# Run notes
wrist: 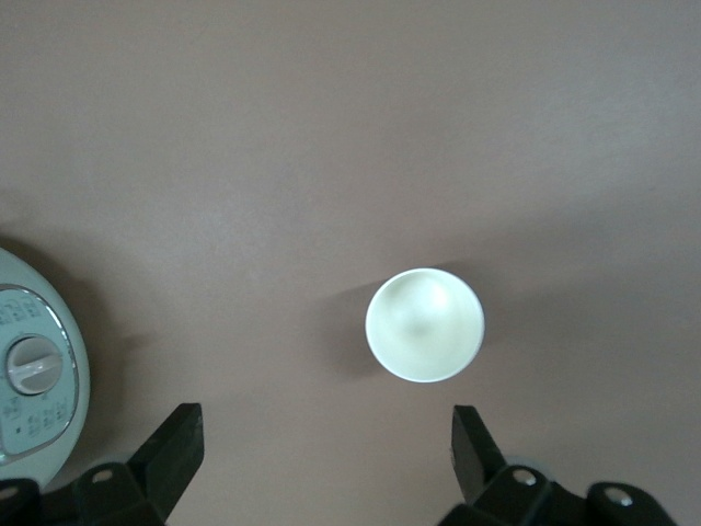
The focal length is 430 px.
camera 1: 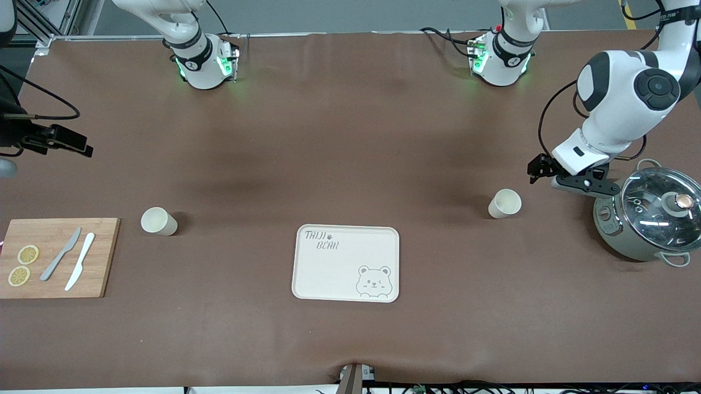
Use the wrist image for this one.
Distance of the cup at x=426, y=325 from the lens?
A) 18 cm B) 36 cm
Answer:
B
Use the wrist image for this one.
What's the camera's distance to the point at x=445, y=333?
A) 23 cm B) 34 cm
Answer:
B
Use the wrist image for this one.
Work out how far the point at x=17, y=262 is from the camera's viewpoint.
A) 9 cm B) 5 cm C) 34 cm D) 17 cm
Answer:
C
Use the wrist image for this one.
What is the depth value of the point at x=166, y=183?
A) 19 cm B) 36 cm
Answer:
B
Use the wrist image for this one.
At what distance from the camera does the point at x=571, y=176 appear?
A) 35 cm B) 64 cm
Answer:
A
